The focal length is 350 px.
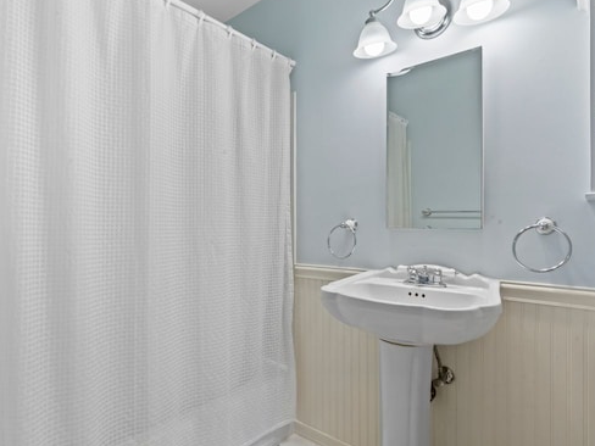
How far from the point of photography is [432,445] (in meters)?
1.30

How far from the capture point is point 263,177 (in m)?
1.62

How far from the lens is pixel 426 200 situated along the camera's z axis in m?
1.35

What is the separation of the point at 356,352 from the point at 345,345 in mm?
60

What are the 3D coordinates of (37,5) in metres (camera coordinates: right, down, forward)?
(-0.71, -0.60, 1.01)

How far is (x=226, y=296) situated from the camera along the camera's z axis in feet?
4.80

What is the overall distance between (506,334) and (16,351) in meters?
1.45

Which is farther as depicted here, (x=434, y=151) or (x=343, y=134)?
(x=343, y=134)

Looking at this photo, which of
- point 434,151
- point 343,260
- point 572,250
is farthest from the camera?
point 343,260

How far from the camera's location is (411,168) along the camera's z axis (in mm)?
1388

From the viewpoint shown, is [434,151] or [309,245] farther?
[309,245]

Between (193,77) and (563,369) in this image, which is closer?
(563,369)

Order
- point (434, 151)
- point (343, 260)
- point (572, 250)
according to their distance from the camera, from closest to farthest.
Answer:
point (572, 250) → point (434, 151) → point (343, 260)

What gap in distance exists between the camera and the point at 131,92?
47.1 inches

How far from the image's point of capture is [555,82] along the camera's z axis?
1.05m

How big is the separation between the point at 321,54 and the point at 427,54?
539 millimetres

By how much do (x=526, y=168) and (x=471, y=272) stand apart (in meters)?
0.40

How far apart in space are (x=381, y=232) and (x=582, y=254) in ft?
2.25

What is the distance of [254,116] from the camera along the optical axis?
158 centimetres

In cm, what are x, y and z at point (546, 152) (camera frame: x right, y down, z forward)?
(80, -23, 107)

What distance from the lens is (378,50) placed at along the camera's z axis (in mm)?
1393

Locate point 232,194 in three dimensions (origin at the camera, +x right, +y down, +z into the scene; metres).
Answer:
(-0.27, -0.12, 1.49)

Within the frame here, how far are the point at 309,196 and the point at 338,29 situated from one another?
31.0 inches
